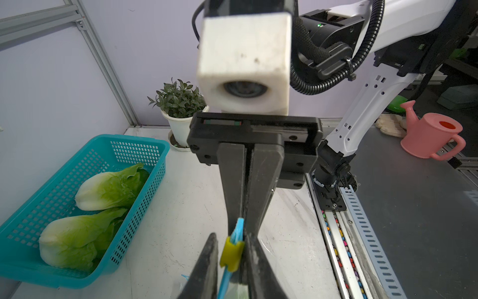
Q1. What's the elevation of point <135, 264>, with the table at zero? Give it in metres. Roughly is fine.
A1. 0.00

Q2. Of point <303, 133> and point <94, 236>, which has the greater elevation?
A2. point <303, 133>

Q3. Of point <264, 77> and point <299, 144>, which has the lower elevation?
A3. point <299, 144>

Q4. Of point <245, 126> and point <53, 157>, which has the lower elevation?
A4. point <53, 157>

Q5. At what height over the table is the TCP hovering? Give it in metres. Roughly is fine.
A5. 0.36

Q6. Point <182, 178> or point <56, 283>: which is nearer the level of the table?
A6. point <182, 178>

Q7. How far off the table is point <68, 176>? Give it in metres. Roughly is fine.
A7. 0.09

